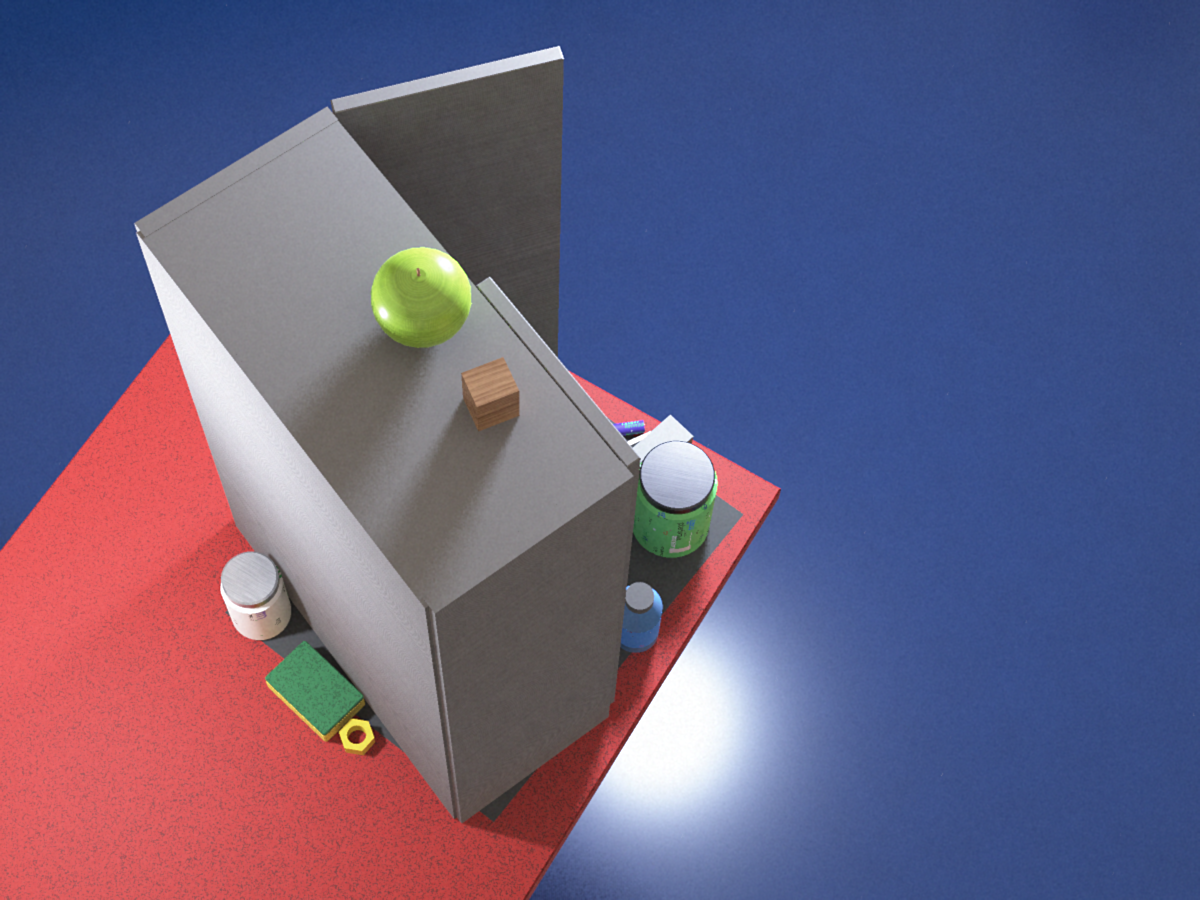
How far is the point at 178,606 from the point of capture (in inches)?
90.49

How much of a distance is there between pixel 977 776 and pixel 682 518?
1.029 m

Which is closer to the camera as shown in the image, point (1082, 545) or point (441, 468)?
point (441, 468)

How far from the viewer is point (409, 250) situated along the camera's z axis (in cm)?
168.4

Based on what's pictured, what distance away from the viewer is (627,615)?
7.270ft

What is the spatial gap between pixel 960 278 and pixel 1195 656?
0.698 m

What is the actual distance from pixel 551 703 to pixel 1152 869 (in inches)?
51.51

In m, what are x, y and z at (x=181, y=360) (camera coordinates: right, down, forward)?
(-0.383, -0.082, 1.959)

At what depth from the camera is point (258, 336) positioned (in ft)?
5.640

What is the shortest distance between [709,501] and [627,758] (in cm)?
91.3

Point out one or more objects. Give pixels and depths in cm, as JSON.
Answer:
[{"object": "bottle", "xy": [640, 618], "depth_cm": 221.4}]

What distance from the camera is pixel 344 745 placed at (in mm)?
2223

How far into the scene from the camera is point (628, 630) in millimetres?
2232

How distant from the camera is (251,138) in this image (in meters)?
3.469

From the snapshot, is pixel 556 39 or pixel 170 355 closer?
pixel 170 355

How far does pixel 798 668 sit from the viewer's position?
3124mm

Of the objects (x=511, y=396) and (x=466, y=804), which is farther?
(x=466, y=804)

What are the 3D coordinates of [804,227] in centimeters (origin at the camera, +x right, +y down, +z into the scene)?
(32.8, -35.7, 342.8)
